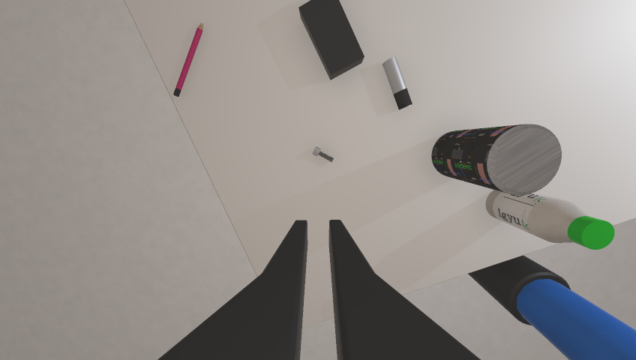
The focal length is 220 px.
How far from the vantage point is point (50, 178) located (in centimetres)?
118.4

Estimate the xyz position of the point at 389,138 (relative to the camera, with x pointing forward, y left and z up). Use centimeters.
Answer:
(32.5, -10.3, 6.0)

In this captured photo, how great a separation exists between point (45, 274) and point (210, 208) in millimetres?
1063

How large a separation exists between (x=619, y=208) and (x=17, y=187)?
87.40 inches

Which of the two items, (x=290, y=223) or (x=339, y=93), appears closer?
(x=339, y=93)

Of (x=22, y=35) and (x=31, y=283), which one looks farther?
(x=31, y=283)

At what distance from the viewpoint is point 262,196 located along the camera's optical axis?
34.6 cm

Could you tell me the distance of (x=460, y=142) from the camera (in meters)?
0.260

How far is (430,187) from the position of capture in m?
0.334

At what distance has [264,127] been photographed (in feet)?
1.078

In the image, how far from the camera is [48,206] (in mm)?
1210

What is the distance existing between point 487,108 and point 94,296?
196.1 centimetres

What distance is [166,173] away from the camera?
115.6cm

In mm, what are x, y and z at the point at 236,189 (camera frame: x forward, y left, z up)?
(345, 125, -14)

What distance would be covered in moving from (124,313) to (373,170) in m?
1.733

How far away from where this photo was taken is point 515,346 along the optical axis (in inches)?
48.93

